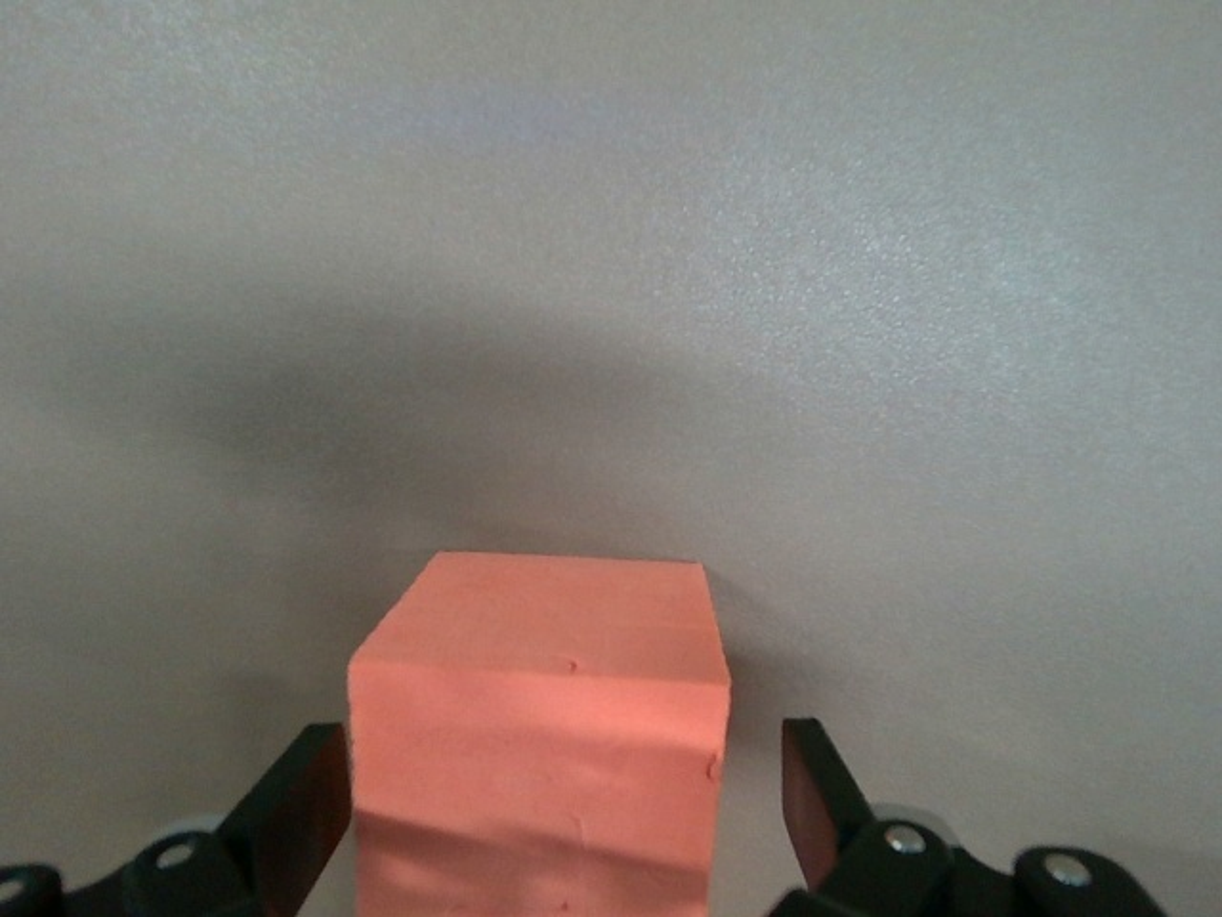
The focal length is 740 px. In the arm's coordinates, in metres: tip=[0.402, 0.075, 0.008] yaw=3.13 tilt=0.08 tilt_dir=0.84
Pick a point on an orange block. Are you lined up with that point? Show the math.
Orange block: at (545, 738)
Going straight down, the gripper lands at: (567, 730)
Offset right in the image: about 0.002 m
Offset up in the image: about 0.025 m
Image right, in the arm's axes = (cos(yaw), sin(yaw)) = (cos(3.13), sin(3.13)) = (-1.000, 0.012)
Image up, in the arm's axes = (-sin(yaw), cos(yaw)) = (-0.012, -1.000)
Move = offset right * image right + offset up * image up = 0.002 * (-1.000, 0.012) + 0.025 * (-0.012, -1.000) = (-0.002, -0.025) m
Target = tip + move = (0.402, 0.075) + (-0.002, -0.025) = (0.400, 0.050) m
Distance to move = sqrt((-0.002)^2 + (-0.025)^2) = 0.025 m
Lined up (within 0.02 m)? 0.025 >= 0.02, so no
